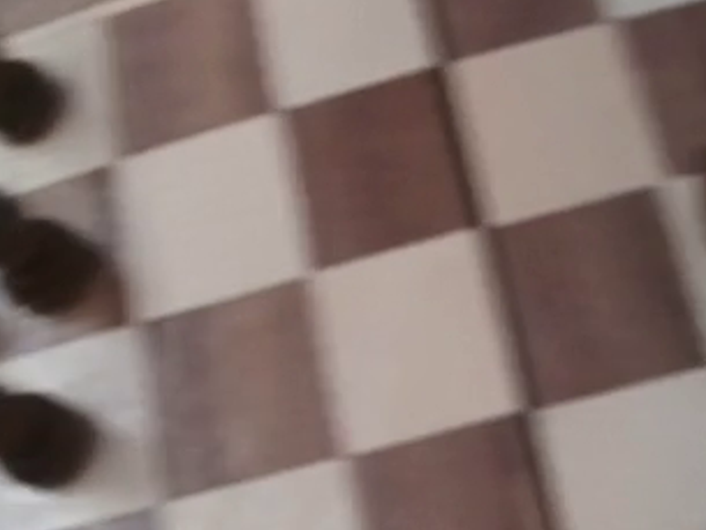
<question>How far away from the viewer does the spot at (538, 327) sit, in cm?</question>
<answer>17.8 centimetres</answer>
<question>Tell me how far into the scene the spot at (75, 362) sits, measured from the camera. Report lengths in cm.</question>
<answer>19.3 centimetres</answer>
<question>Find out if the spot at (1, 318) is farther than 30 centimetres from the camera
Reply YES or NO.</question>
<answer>NO</answer>
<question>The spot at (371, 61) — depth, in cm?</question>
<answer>20.0 centimetres</answer>
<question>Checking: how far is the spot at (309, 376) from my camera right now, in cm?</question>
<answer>18.3 centimetres</answer>
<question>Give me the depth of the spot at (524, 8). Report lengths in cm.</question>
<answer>19.8 centimetres</answer>
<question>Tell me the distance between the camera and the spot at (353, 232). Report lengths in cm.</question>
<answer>19.0 centimetres</answer>
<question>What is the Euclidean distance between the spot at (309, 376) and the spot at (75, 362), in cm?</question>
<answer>4.1 centimetres</answer>
